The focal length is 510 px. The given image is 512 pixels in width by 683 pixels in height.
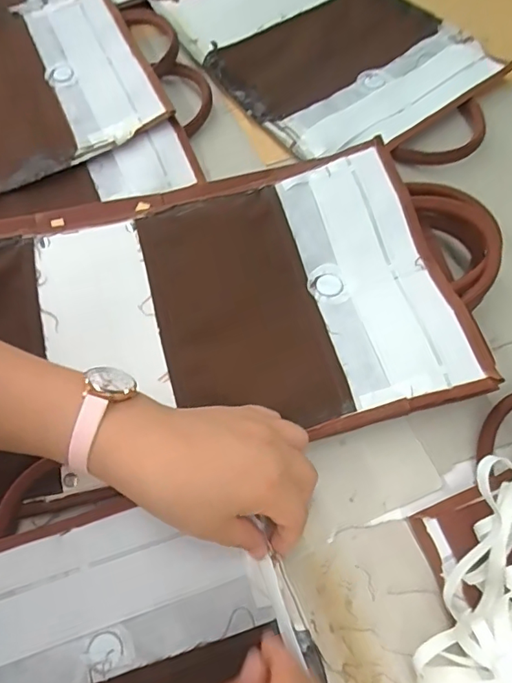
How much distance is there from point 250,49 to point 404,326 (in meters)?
0.37

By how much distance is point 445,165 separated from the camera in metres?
0.49

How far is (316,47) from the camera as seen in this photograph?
1.855 feet

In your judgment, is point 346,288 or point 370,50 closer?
point 346,288

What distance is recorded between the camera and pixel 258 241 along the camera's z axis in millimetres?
417

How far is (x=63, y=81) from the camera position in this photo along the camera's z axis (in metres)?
0.52

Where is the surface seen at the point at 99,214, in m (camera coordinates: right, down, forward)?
(-0.135, -0.109, 0.440)

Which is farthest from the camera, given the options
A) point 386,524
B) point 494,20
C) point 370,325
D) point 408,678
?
point 494,20

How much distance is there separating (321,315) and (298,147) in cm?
19.5

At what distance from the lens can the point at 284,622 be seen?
0.31m

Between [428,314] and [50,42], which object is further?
[50,42]

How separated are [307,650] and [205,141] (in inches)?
17.33

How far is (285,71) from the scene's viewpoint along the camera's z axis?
54.5 centimetres

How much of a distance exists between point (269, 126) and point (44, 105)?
0.23 meters

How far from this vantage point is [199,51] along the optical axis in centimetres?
54.5

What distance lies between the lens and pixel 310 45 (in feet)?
1.86

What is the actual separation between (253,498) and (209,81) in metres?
0.44

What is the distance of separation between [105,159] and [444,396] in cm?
36.3

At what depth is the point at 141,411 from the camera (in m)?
0.28

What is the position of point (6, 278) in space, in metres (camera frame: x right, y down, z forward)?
(-0.200, -0.051, 0.406)

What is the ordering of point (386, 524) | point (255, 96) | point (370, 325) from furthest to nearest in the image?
1. point (255, 96)
2. point (370, 325)
3. point (386, 524)

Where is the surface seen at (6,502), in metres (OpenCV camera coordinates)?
(-0.169, 0.109, 0.337)

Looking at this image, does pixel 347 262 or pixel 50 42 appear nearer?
pixel 347 262
